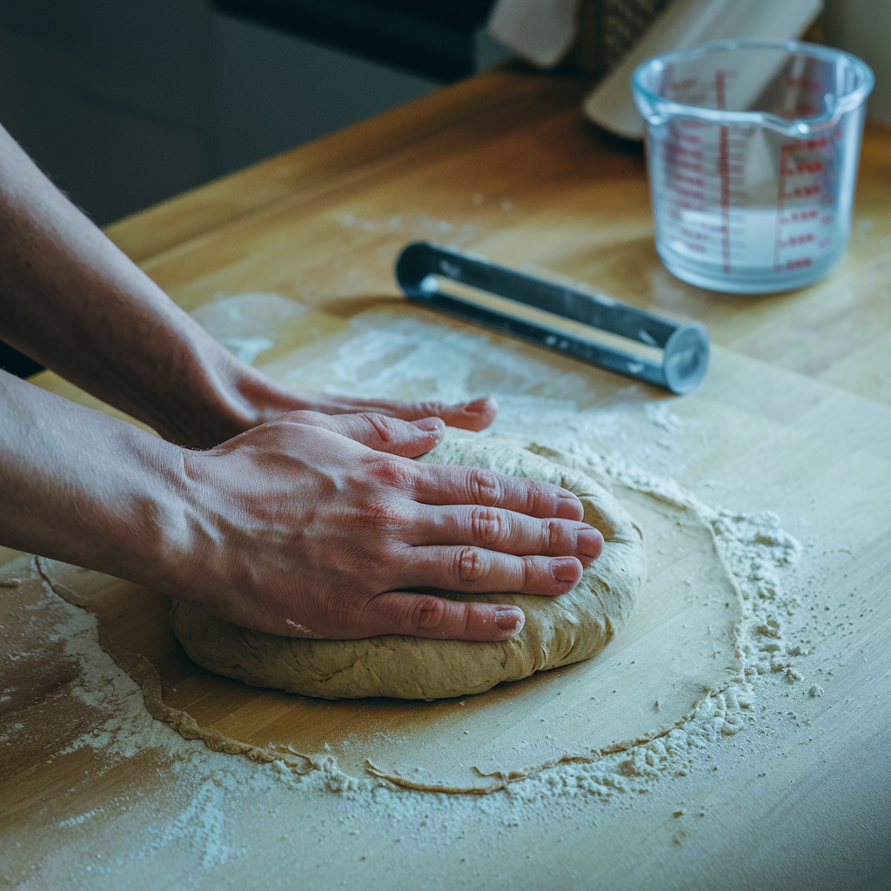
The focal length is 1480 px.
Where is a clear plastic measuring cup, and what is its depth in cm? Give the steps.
Location: (753, 159)
Edges: (742, 291), (760, 40)
Apparent size = √((760 − 742)² + (291 − 40)²) = 252 px
Real size ≈ 14.8 cm
Distance = focal length × real size / apparent size = 1480 × 14.8 / 252 = 86.9 cm
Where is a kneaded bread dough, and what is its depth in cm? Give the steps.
Location: (448, 659)
Edges: (198, 662), (644, 555)
Apparent size = √((644 − 198)² + (662 − 555)²) = 459 px
Real size ≈ 19.4 cm
Distance = focal length × real size / apparent size = 1480 × 19.4 / 459 = 62.6 cm
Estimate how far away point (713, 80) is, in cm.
95.5
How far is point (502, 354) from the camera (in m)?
0.843
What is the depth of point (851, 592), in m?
0.659
